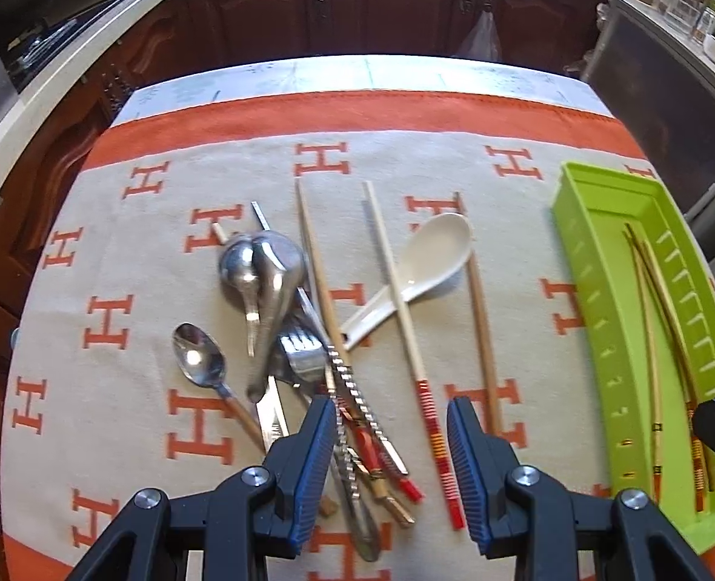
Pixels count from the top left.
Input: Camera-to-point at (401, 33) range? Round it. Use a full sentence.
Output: The distance between the camera and the point at (401, 33) comes out to 0.79 metres.
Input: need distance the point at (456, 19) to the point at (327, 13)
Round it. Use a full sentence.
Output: From the point at (456, 19) to the point at (327, 13) it is 0.33 metres.
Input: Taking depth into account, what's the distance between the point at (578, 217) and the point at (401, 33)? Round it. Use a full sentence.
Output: The Euclidean distance from the point at (578, 217) to the point at (401, 33) measures 0.83 metres.
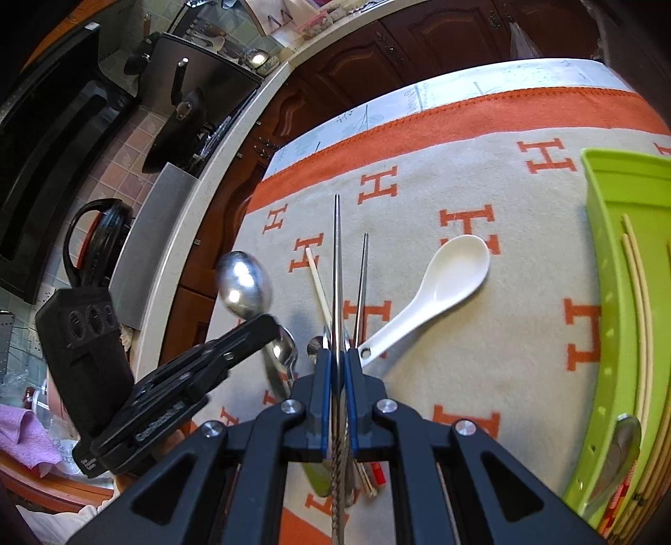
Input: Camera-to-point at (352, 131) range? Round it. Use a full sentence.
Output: The distance between the camera and the point at (352, 131) comes out to 0.33 metres.
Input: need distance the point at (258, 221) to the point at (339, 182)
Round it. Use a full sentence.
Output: From the point at (258, 221) to the point at (339, 182) it is 0.17 metres.
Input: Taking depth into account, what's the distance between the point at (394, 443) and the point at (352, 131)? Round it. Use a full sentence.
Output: The Euclidean distance from the point at (394, 443) to the point at (352, 131) measures 0.39 metres.
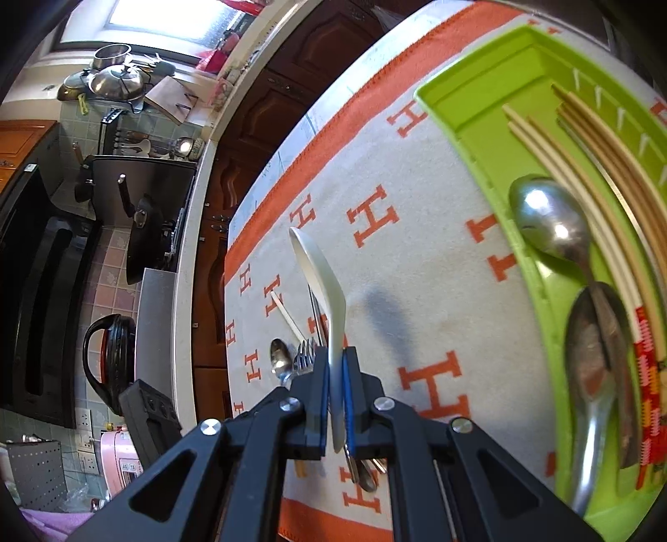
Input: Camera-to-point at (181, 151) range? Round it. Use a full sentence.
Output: The distance between the camera and the point at (181, 151) comes out to 0.84 metres.
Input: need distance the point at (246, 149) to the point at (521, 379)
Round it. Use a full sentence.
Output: From the point at (246, 149) to the point at (521, 379) it is 1.05 metres.
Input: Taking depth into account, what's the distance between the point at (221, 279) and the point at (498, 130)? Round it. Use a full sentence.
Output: The Euclidean distance from the point at (221, 279) to the point at (498, 130) measures 0.63 metres.
